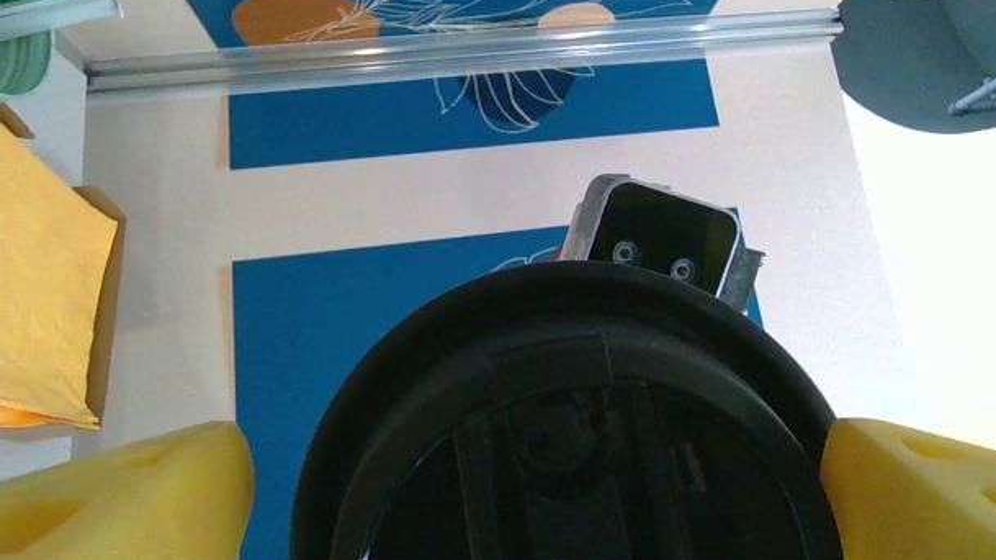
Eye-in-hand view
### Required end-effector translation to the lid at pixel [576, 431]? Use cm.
right: 0.5; up: 1.0; back: 0.5

